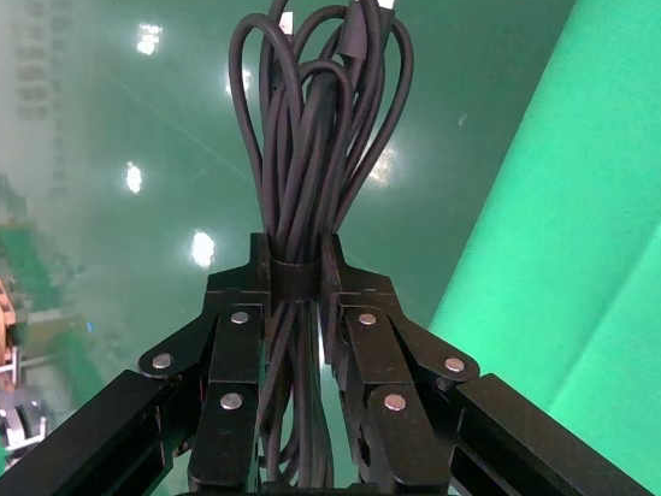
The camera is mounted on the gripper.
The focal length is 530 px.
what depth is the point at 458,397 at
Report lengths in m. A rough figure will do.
0.11 metres
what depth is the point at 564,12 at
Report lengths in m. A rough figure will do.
0.35 metres
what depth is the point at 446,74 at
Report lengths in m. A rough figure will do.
0.41 metres
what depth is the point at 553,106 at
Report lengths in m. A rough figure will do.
0.36 metres
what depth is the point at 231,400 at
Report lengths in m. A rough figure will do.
0.09 metres
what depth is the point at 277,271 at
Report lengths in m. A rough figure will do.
0.16 metres
